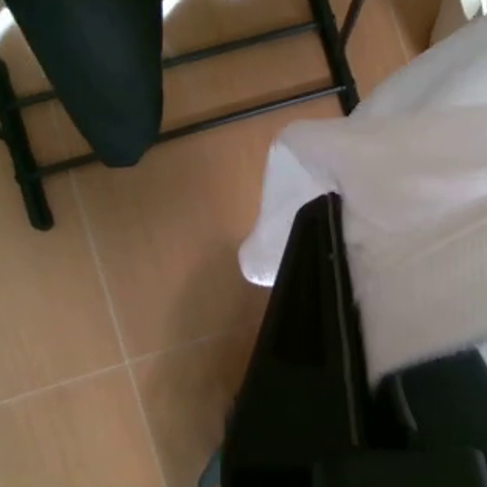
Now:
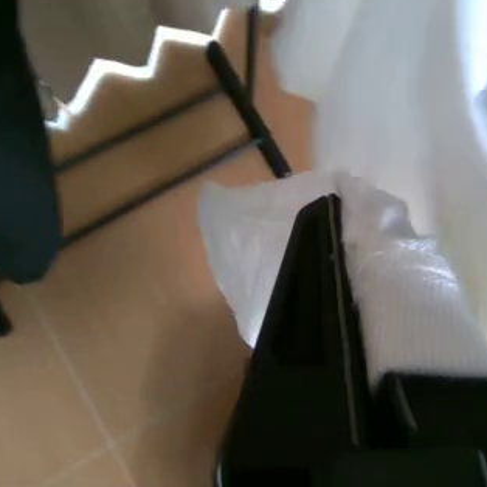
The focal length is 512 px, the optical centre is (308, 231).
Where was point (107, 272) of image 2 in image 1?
[158, 189]
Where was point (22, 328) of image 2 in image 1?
[63, 226]
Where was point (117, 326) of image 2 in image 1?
[157, 246]
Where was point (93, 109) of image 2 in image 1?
[178, 18]
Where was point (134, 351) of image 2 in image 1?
[169, 275]
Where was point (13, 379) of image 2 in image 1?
[45, 275]
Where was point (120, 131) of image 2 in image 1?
[200, 47]
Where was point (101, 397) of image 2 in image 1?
[127, 314]
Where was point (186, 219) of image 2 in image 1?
[249, 153]
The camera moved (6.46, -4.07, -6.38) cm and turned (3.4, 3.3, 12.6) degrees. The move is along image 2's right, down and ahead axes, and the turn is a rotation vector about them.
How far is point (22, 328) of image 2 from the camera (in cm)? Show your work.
Same point in image 1: (63, 226)
Lens distortion: small
With the camera's turn undone = (63, 226) rotated by (-3.4, -3.3, -12.6) degrees = (33, 315)
Parallax in y = 315 - 328 = -13 px
Pixels from centre = 315 - 231 = 84 px
Depth = (focal length * move down - pixels from centre * move ahead) / parallax = (512 * (-4.07) - 84 * (-6.38)) / (-13) = (-2083.84 - (-535.92)) / (-13) = -1547.92 / (-13) = 119.1 cm
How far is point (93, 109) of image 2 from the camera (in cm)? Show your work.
Same point in image 1: (178, 18)
Lens distortion: small
With the camera's turn undone = (178, 18) rotated by (-3.4, -3.3, -12.6) degrees = (109, 85)
Parallax in y = 85 - 109 = -24 px
Pixels from centre = 85 - 231 = -146 px
Depth = (focal length * move down - pixels from centre * move ahead) / parallax = (512 * (-4.07) - (-146) * (-6.38)) / (-24) = (-2083.84 - 931.48) / (-24) = -3015.32 / (-24) = 125.6 cm
